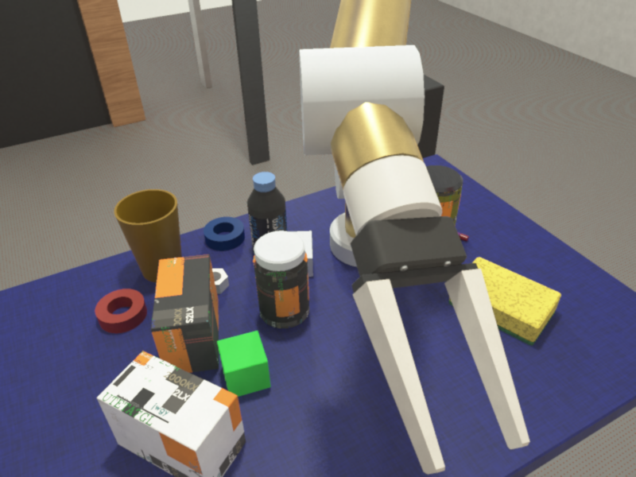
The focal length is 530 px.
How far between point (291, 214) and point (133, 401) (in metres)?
0.433

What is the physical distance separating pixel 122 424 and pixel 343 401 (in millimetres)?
229

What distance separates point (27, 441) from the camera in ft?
1.827

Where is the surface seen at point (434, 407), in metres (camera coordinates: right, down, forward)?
(0.127, 0.184, 0.580)

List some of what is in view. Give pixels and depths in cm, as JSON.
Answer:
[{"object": "cup", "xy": [150, 234], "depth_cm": 67.9}, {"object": "box", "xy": [173, 418], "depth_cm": 48.2}, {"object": "block", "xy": [244, 363], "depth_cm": 57.3}, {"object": "bottle", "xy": [265, 207], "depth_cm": 72.3}]

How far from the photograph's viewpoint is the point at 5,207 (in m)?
2.435

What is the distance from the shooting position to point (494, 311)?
0.653m

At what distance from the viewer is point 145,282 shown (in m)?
0.743

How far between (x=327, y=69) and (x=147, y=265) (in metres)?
0.443

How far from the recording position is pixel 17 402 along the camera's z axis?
594 mm

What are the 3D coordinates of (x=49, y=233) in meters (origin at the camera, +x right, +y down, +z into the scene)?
(-1.148, -0.022, 2.281)

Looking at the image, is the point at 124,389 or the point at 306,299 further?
the point at 306,299

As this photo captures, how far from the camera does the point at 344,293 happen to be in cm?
71.9

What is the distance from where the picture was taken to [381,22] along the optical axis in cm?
41.7

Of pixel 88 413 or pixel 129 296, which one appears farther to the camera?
pixel 129 296

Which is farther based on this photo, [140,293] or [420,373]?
[140,293]

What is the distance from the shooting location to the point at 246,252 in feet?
2.593

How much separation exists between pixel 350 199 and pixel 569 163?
8.585 feet
